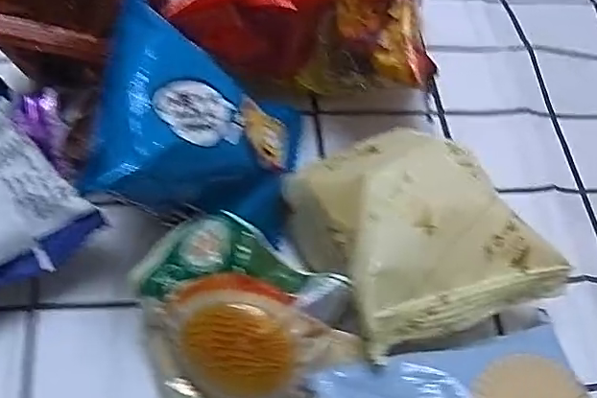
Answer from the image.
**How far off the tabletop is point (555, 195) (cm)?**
Approximately 0.0 cm

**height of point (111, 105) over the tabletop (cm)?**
Approximately 5.8 cm

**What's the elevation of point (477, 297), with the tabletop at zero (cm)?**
Approximately 3.1 cm

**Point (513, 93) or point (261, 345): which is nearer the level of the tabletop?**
Point (513, 93)

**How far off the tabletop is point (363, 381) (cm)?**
Approximately 3.4 cm

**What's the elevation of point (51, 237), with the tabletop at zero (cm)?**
Approximately 1.6 cm

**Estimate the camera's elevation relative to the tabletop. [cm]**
Approximately 19.1 cm

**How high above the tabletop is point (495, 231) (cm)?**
Approximately 3.8 cm

